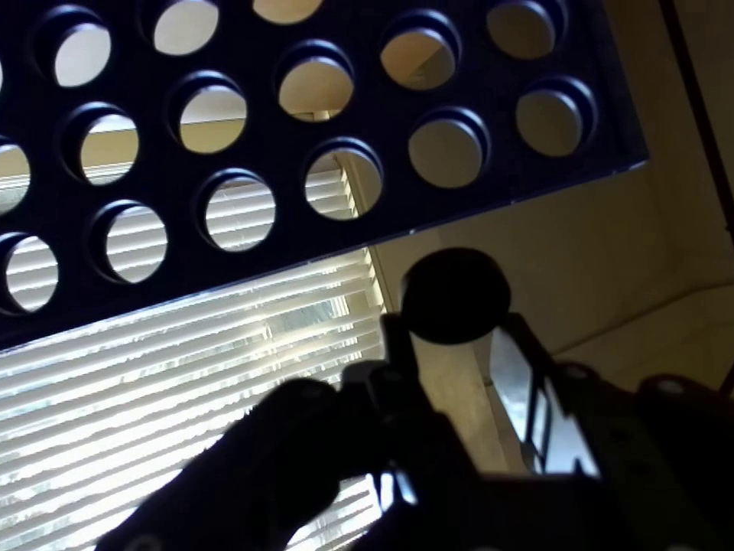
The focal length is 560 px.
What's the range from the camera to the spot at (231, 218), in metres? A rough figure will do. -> roughly 0.73 m
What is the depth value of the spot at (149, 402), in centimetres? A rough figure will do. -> roughly 66 cm
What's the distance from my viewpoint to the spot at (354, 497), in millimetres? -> roughly 771 mm
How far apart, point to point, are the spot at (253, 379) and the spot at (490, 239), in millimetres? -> roughly 430 mm
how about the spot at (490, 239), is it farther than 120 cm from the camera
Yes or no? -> no
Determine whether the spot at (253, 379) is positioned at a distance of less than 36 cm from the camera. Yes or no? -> no
